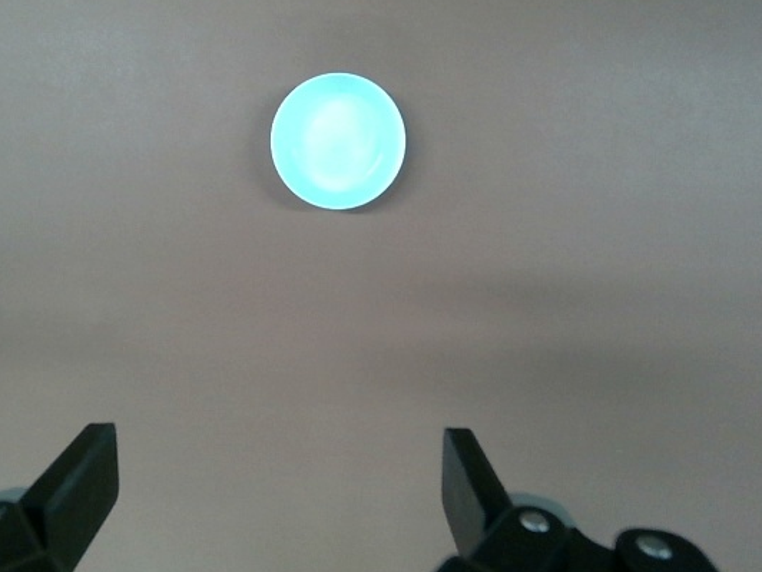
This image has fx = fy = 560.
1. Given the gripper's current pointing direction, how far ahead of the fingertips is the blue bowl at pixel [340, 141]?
15 inches
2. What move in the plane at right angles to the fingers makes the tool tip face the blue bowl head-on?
right by 1 inch, up by 4 inches
